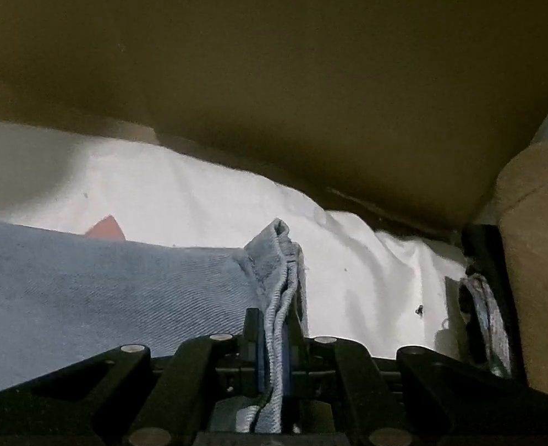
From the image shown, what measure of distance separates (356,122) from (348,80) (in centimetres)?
2.4

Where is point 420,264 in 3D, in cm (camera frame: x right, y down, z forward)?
(7.8, 2.2, 20.5)

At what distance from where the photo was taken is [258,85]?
0.202 metres

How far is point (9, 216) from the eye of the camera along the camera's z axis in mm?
218

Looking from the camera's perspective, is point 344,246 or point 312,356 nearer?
point 312,356

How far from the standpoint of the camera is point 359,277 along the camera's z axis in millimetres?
191

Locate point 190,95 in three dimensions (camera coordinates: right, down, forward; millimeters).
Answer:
(-50, -76, 230)

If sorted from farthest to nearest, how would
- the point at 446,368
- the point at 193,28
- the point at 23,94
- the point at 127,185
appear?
the point at 23,94 > the point at 127,185 > the point at 193,28 > the point at 446,368

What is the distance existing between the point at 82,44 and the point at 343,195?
0.201 metres

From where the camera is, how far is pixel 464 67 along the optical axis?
142mm

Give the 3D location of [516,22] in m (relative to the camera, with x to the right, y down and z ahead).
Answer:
(0.088, -0.074, 0.115)

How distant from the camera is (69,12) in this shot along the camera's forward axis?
21.4 cm

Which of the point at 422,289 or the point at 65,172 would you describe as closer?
the point at 422,289

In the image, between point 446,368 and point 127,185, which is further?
point 127,185

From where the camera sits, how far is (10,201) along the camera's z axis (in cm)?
22.4

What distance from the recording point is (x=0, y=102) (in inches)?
11.67

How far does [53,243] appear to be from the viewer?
6.92 inches

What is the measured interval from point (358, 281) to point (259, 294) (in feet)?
0.190

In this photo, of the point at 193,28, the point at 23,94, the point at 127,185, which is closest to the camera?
the point at 193,28

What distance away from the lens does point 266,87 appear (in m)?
0.201

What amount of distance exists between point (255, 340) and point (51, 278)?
11.7 centimetres

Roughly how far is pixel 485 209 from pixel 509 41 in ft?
0.312

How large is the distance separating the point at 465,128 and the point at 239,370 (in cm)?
14.2
